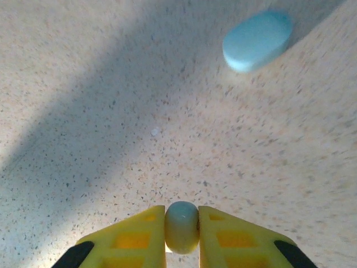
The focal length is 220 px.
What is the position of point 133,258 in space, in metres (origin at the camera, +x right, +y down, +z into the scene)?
(-0.012, 0.033, 0.057)

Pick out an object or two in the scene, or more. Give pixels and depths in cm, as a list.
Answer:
- pale blue pebble-shaped case (258, 40): 18.5 cm
- speckled beige table (111, 140): 24.0 cm
- tiny whitish-green earbud (182, 231): 8.3 cm

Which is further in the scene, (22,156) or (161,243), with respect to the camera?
(22,156)

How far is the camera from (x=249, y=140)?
0.635ft

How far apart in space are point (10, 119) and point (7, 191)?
98mm

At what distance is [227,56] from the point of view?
195 millimetres

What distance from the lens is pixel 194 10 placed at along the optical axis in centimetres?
24.5

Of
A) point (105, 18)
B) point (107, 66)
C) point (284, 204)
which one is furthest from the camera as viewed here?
point (105, 18)

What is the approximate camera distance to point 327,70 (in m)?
0.186

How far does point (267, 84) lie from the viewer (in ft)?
0.655

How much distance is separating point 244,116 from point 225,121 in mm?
18

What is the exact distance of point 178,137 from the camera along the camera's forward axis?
216 millimetres

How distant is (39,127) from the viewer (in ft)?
0.919

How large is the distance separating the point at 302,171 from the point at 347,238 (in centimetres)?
5.3

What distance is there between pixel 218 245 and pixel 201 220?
16mm

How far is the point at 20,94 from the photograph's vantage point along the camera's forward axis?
1.009ft

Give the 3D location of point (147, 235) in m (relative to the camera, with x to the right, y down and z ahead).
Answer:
(-0.010, 0.032, 0.069)

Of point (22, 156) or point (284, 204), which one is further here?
point (22, 156)
